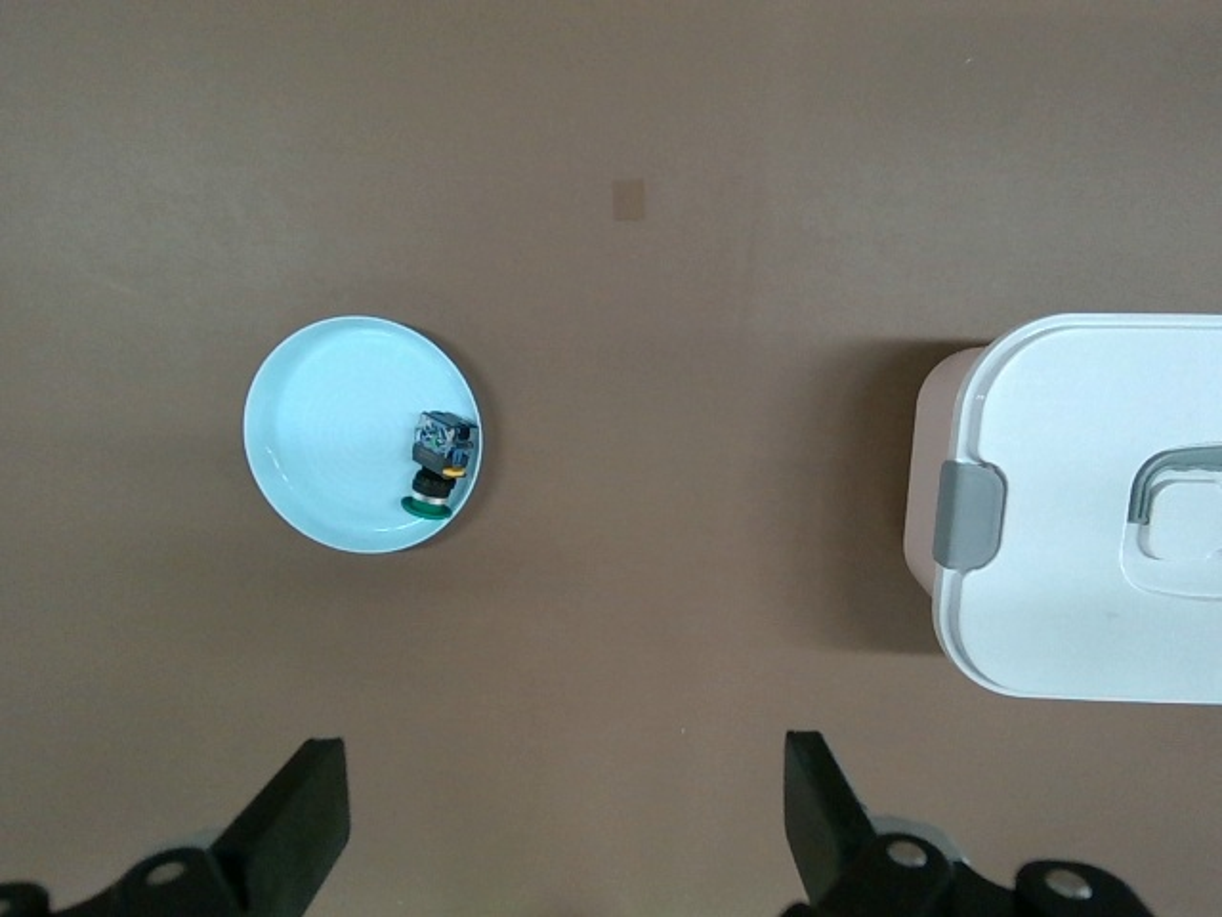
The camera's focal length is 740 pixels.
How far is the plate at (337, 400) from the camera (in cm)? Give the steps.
Physical span ≈ 18.4 cm
Edges: (362, 318), (362, 553)
Apparent span = 553 - 318 = 235 px
Distance = focal length · physical span / apparent span = 740 · 18.4 / 235 = 57.9 cm
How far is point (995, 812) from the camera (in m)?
0.64
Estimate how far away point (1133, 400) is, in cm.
41.9
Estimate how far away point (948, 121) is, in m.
0.54
